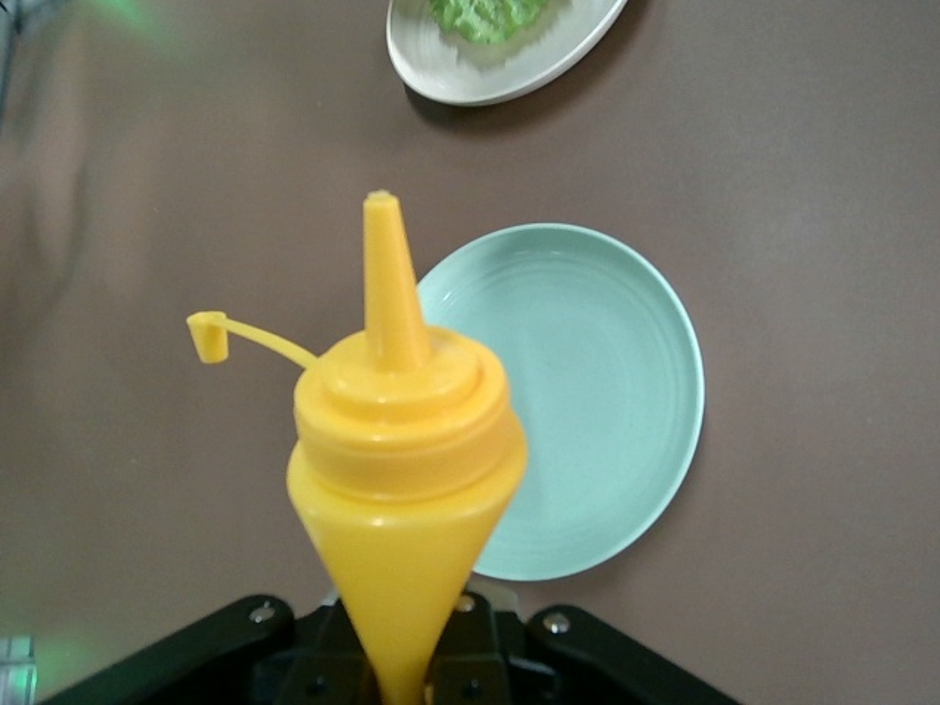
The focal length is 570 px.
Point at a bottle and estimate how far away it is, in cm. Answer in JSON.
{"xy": [404, 441], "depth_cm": 8.2}
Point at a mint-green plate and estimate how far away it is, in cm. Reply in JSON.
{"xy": [588, 397], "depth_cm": 31.8}
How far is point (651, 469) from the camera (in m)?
0.285
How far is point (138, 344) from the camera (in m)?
0.542
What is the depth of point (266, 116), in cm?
52.7
